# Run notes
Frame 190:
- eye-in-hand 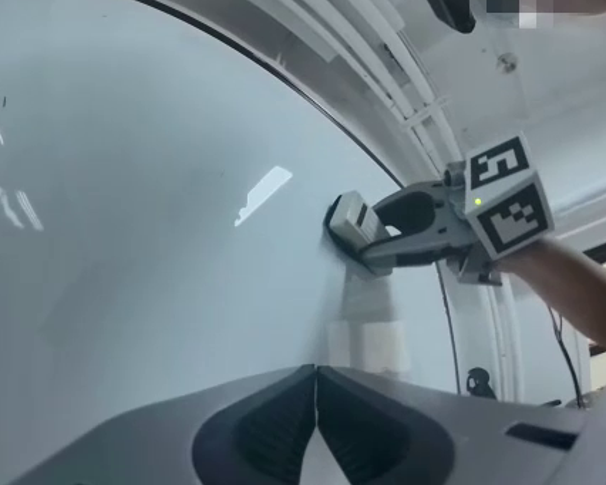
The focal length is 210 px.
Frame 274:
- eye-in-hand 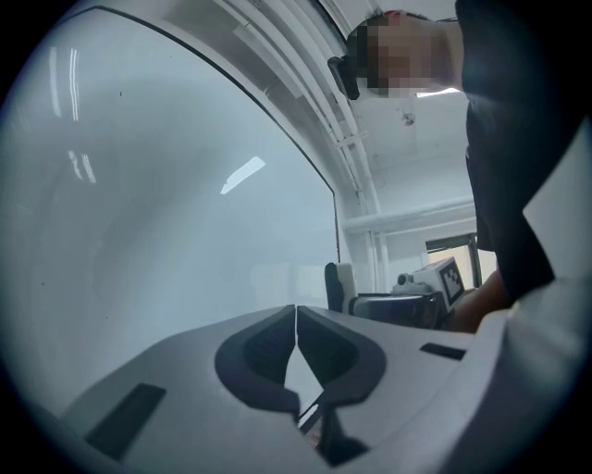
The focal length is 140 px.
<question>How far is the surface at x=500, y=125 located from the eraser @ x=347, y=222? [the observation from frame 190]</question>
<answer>A straight line from the surface at x=500, y=125 to the eraser @ x=347, y=222 would be 297.5 centimeters long.</answer>
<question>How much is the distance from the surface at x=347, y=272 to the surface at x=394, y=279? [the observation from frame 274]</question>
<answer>The vector from the surface at x=347, y=272 to the surface at x=394, y=279 has a length of 225.5 centimeters.</answer>
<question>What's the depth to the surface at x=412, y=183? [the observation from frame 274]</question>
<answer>Looking through the camera, the surface at x=412, y=183 is about 191.8 centimeters away.</answer>
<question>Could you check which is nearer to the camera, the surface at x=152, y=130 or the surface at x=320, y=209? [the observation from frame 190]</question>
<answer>Checking the surface at x=152, y=130 against the surface at x=320, y=209, the one with less depth is the surface at x=152, y=130.</answer>
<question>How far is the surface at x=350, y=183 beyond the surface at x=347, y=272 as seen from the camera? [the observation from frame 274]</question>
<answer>Behind the surface at x=347, y=272, at a greater camera distance, sits the surface at x=350, y=183, by 235.2 centimeters.</answer>
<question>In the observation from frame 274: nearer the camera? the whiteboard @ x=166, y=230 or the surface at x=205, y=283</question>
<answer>Between the whiteboard @ x=166, y=230 and the surface at x=205, y=283, the one more in the foreground is the whiteboard @ x=166, y=230.</answer>
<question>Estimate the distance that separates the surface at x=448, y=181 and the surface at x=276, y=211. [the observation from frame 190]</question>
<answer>The Euclidean distance from the surface at x=448, y=181 to the surface at x=276, y=211 measures 18.2 centimeters.</answer>
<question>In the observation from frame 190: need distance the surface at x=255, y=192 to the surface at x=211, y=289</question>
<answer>In the real scene, the surface at x=255, y=192 and the surface at x=211, y=289 are separated by 9.7 centimeters, point to point.</answer>
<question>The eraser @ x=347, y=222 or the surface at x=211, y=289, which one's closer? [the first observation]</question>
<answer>Of the surface at x=211, y=289 and the eraser @ x=347, y=222, the camera is closer to the surface at x=211, y=289.</answer>
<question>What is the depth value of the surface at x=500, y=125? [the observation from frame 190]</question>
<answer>The surface at x=500, y=125 is at a depth of 174.9 centimeters.</answer>
